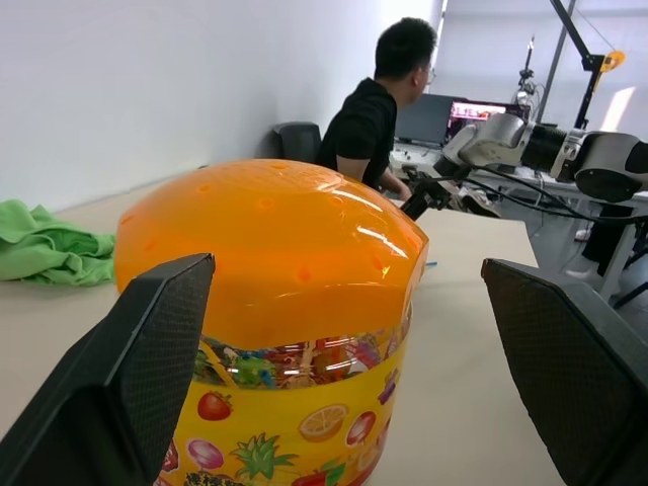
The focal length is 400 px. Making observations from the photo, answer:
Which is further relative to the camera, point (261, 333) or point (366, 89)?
point (366, 89)

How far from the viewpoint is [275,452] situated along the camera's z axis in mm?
145

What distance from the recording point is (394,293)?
140 millimetres

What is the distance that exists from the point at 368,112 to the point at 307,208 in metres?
1.006

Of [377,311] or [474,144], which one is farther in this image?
[474,144]

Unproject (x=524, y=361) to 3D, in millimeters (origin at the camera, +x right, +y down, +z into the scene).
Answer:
(42, 24, 82)

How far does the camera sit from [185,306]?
0.082 metres

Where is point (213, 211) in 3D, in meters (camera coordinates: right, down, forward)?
(-0.040, -0.012, 0.145)

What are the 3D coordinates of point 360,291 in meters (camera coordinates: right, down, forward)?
(0.012, 0.015, 0.132)

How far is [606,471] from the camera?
0.062 m

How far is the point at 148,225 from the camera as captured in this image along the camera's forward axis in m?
0.149

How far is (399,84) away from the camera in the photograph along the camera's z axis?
1.191 metres

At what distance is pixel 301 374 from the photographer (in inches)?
5.36

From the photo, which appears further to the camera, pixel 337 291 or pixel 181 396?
pixel 337 291

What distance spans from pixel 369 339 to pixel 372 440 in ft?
0.196

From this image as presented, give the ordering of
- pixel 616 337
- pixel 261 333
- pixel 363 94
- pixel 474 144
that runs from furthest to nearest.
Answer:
pixel 363 94
pixel 474 144
pixel 261 333
pixel 616 337

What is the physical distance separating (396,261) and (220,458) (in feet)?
0.318

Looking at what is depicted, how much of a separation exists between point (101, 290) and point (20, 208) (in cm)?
14.1

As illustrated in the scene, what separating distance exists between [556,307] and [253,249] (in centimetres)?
8.8

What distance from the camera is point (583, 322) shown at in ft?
0.215

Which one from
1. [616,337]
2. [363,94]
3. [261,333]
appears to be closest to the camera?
[616,337]

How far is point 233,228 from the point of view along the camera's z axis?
0.137m

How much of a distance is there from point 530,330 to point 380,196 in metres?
0.114
